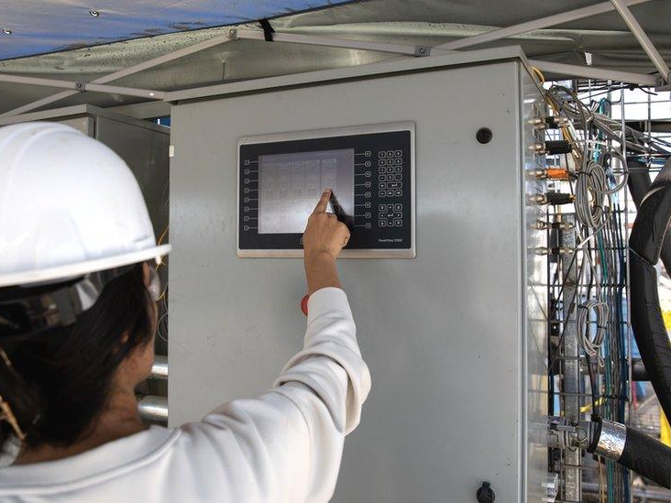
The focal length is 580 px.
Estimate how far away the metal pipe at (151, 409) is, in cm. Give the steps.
Edge pixels: (138, 409), (168, 409)
Real span: about 11.2 cm
Span in the image = 168 - 138 = 30 px
Distance from the camera = focal length * real span / span in the image = 580 * 11.2 / 30 = 216.5 cm
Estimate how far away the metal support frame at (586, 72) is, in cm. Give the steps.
Edge pixels: (531, 65), (657, 80)
Real span: about 36.8 cm
Span in the image = sqrt((657 - 531)^2 + (80 - 65)^2) = 127 px
Distance from the camera = focal length * real span / span in the image = 580 * 36.8 / 127 = 168.1 cm
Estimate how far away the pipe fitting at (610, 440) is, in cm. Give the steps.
Edge pixels: (616, 422), (607, 458)
Real span: about 11.2 cm
Span in the image = sqrt((616 - 607)^2 + (458 - 422)^2) = 37 px
Distance from the camera = focal length * real span / span in the image = 580 * 11.2 / 37 = 175.6 cm
